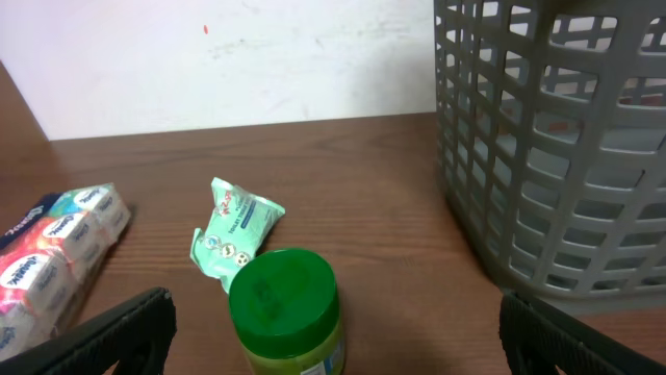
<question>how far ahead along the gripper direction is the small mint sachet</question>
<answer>7.7 inches</answer>
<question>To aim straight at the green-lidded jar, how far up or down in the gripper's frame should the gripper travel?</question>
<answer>down by 3.0 inches</answer>
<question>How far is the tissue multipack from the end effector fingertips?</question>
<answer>12.5 inches</answer>
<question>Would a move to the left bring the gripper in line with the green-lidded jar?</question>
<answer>yes</answer>
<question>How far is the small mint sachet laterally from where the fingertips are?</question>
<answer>left by 3.8 inches</answer>
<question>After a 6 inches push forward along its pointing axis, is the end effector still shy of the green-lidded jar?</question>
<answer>no</answer>
